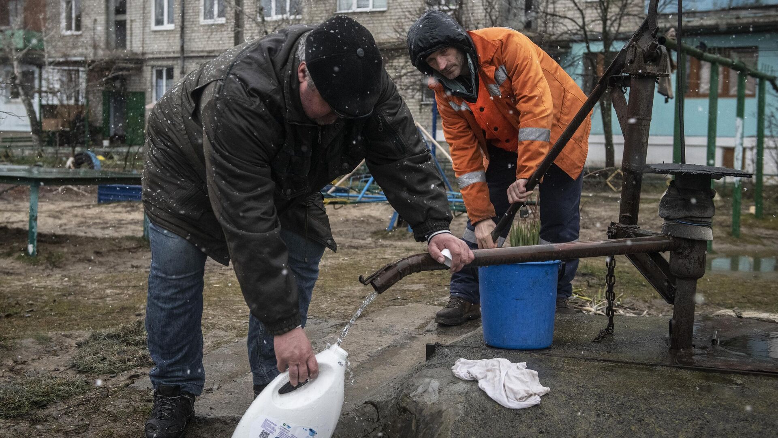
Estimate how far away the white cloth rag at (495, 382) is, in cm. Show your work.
Edges: (459, 358), (534, 405)
Physical size ≈ 31.3 cm
Apparent size = √((534 - 459)² + (405 - 358)²) = 89 px
Focal length ≈ 690 px
Distance from the camera = focal length × physical size / apparent size = 690 × 31.3 / 89 = 242.7 cm
